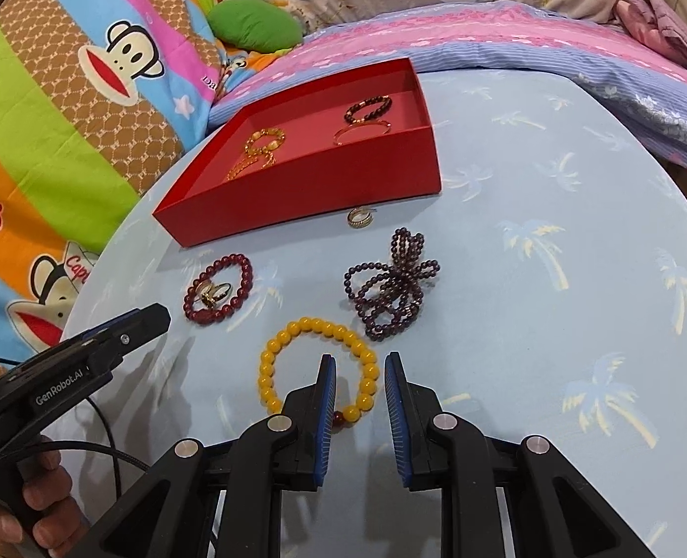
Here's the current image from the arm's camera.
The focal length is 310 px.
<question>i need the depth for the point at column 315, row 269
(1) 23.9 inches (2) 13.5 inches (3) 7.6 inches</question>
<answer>(3) 7.6 inches</answer>
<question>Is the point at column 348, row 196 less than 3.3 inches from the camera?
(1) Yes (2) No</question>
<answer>(2) No</answer>
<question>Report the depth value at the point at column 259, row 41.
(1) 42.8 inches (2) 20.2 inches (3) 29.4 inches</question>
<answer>(3) 29.4 inches</answer>
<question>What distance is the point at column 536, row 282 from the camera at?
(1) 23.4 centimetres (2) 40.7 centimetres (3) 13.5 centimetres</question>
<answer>(3) 13.5 centimetres</answer>
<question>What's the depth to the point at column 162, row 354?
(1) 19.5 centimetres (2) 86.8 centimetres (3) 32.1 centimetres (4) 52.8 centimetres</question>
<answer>(1) 19.5 centimetres</answer>
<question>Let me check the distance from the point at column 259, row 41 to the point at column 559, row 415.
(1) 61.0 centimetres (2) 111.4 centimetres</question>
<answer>(2) 111.4 centimetres</answer>
